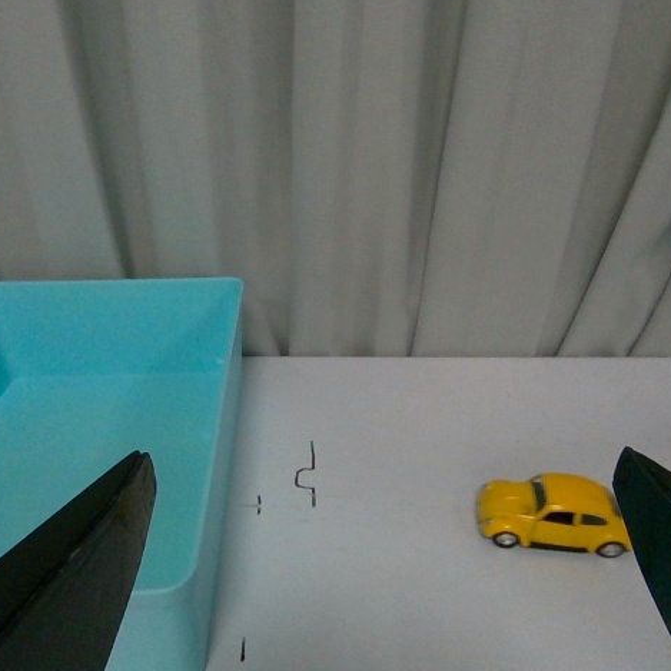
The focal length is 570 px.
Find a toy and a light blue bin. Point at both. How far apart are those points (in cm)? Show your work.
Toy: at (555, 510), depth ≈ 37.9 cm
Light blue bin: at (40, 381), depth ≈ 54.4 cm
Gap across the image ≈ 43.2 cm
Depth gap = 54.4 − 37.9 = 16.5 cm
Total distance = √(gap across the image² + depth gap²) = √(43.2² + 16.5²) = 46.2 cm
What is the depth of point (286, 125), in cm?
47.3
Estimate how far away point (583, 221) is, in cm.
51.7
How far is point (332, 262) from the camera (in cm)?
52.9
